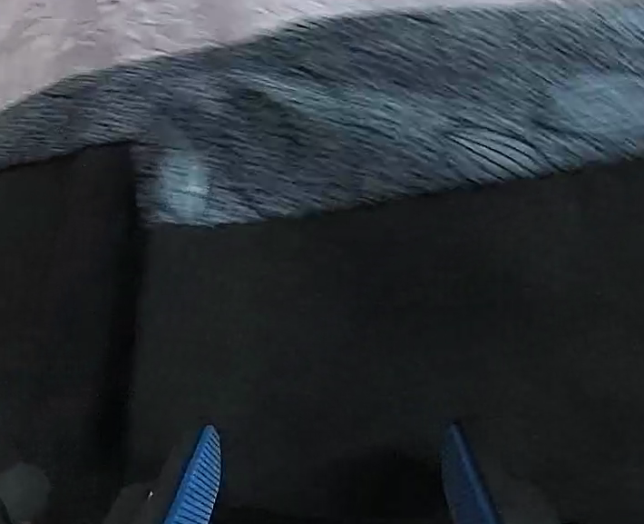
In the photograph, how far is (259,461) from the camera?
176mm

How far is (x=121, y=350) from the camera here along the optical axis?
8.39 inches

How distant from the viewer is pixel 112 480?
0.663 ft

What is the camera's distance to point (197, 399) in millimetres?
191

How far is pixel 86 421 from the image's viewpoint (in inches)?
8.39

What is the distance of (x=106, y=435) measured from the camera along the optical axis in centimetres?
20.8
